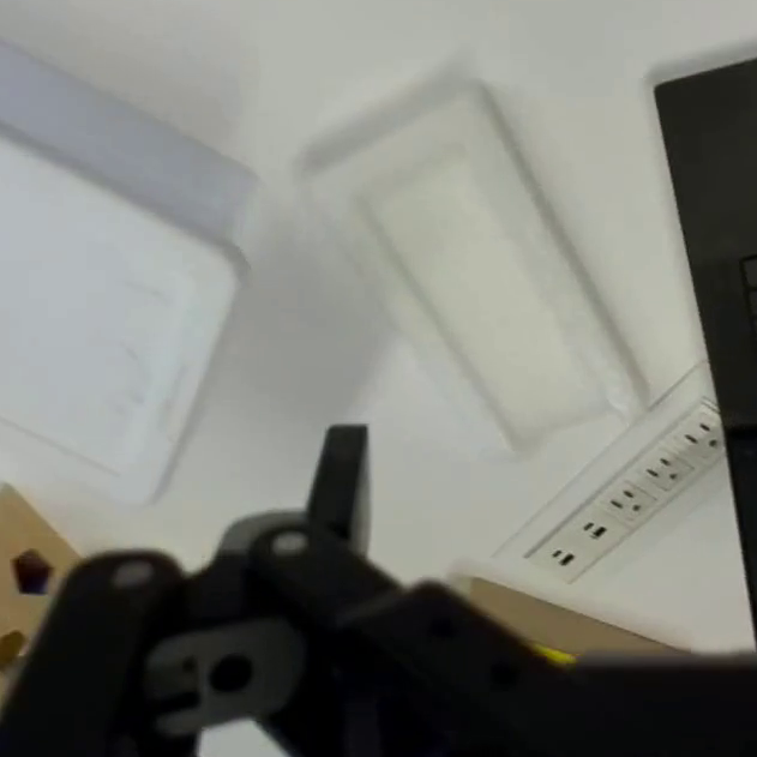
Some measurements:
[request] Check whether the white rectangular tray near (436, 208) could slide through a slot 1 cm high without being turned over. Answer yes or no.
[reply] no
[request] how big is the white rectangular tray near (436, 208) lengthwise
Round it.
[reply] 23 cm
